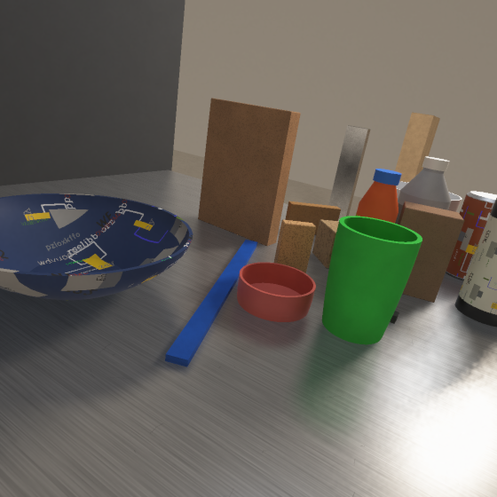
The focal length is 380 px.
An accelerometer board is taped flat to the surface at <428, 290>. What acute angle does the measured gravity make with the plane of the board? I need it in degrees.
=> approx. 0 degrees
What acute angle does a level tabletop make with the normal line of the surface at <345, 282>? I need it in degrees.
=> approx. 4 degrees
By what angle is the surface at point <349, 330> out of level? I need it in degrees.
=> approx. 83 degrees
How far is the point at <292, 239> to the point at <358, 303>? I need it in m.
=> approx. 0.127 m
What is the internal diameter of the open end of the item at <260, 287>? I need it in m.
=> approx. 0.075 m
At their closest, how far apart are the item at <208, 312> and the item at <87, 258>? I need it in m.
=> approx. 0.046 m
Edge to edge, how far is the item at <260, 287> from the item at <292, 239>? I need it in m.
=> approx. 0.014 m
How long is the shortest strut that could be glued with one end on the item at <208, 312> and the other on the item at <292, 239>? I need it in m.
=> approx. 0.035 m
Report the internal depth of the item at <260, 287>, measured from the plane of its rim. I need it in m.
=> approx. 0.024 m
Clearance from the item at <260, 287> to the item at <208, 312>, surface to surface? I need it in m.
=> approx. 0.008 m
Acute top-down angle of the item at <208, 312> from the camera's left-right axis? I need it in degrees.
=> approx. 78 degrees
